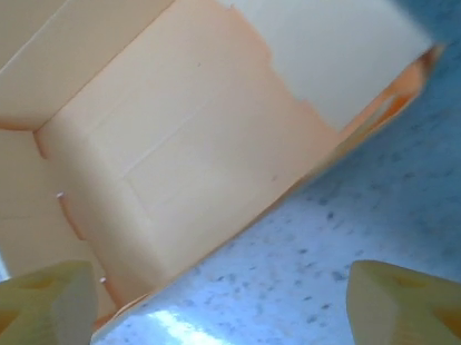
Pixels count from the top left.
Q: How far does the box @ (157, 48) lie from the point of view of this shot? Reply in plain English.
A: Its depth is about 197 millimetres.
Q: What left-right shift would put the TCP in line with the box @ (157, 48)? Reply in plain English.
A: 28 millimetres to the left or so.
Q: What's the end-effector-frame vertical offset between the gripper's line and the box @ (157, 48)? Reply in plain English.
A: You need 14 millimetres up.
